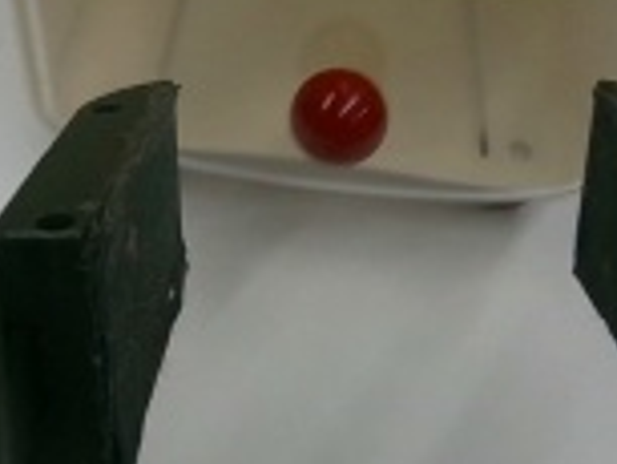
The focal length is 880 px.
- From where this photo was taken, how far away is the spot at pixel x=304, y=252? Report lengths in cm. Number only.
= 20.6
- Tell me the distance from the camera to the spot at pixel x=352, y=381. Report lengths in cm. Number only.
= 18.8
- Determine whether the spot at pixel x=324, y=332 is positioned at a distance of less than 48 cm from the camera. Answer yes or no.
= yes
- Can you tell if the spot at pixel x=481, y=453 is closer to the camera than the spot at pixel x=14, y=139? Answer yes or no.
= yes
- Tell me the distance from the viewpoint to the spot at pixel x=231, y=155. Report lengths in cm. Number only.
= 19.6
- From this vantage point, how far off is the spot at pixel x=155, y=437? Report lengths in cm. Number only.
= 17.7
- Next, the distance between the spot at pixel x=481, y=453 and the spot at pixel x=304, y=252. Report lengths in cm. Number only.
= 6.0
